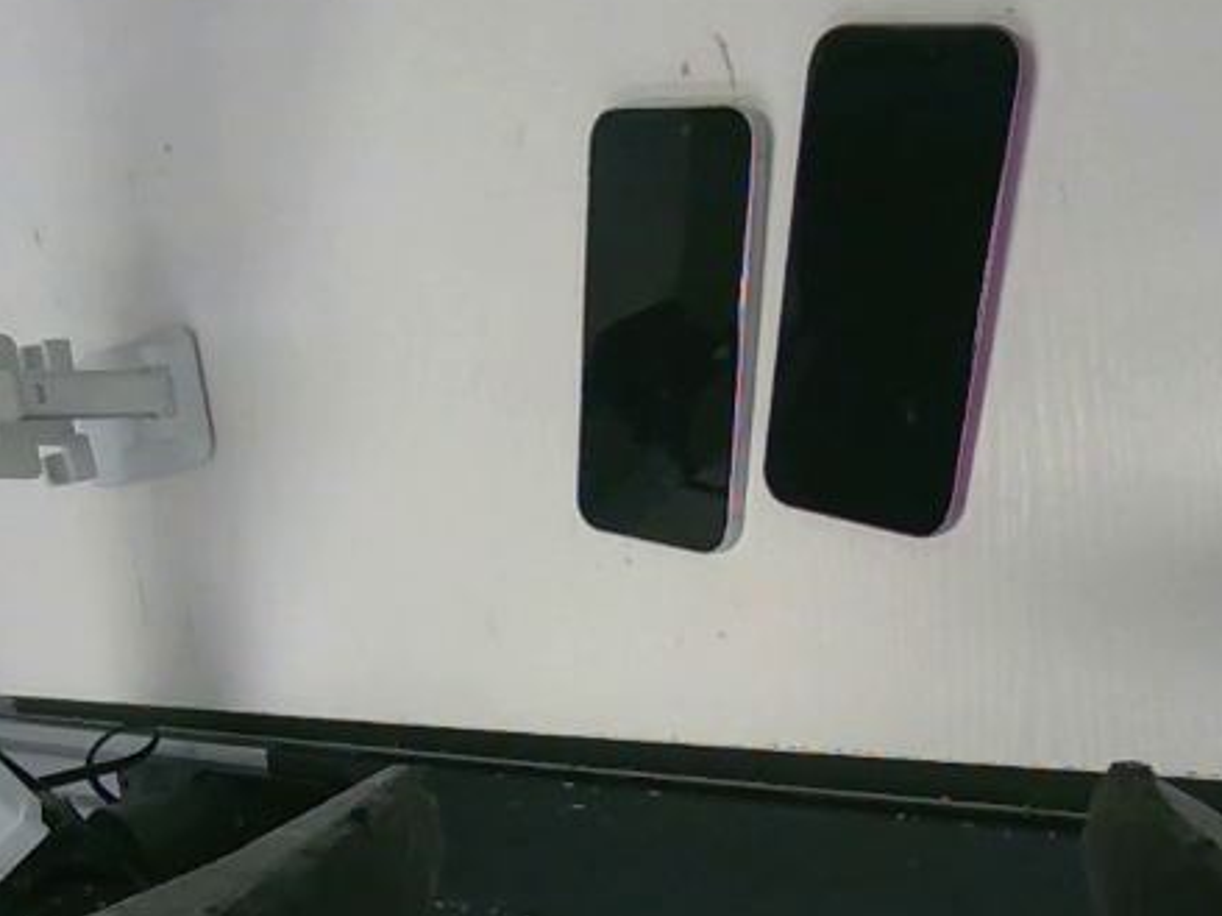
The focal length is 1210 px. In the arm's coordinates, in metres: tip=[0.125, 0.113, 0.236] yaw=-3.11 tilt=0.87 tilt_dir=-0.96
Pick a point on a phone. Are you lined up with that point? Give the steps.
Phone: at (908, 126)
Where the gripper would land if lowered vertically: (1215, 569)
Gap right in the picture ~ -0.092 m
Gap up in the picture ~ 0.126 m
Picture right, in the arm's axes = (cos(yaw), sin(yaw)) = (cos(-3.11), sin(-3.11)) = (-1.000, -0.032)
Picture up, in the arm's axes = (-sin(yaw), cos(yaw)) = (0.032, -1.000)
Move = gap right * picture right + gap up * picture up = -0.092 * (-1.000, -0.032) + 0.126 * (0.032, -1.000) = (0.096, -0.123) m
Goal = tip + move = (0.125, 0.113) + (0.096, -0.123) = (0.221, -0.010) m
Length of the move = sqrt(0.096**2 + (-0.123)**2) = 0.156 m
Lined up (within 0.02 m)? 0.156 >= 0.02, so no
